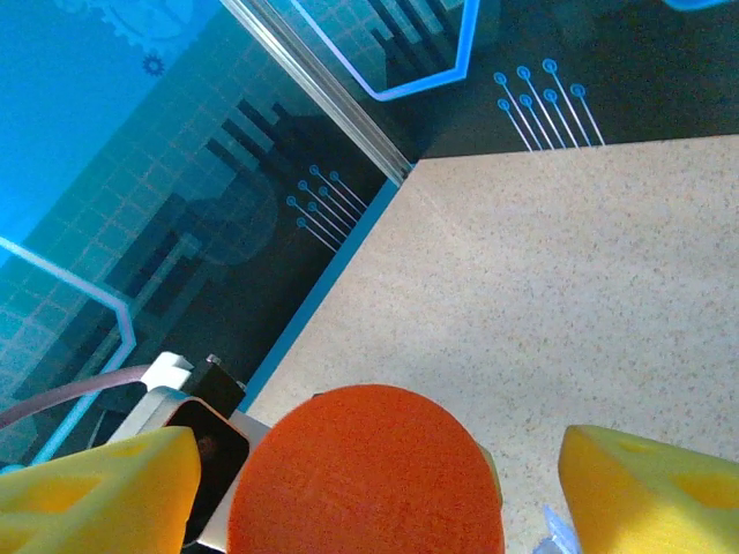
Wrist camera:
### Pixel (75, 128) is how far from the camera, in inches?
Estimated at 25.0 in.

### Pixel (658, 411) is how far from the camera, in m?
Somewhere near 0.353 m.

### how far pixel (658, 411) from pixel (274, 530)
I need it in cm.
Somewhere around 37.3 cm.

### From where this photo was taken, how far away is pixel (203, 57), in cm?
About 71.0 cm from the camera.

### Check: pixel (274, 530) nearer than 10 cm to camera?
Yes.

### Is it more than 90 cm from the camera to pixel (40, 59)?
No.

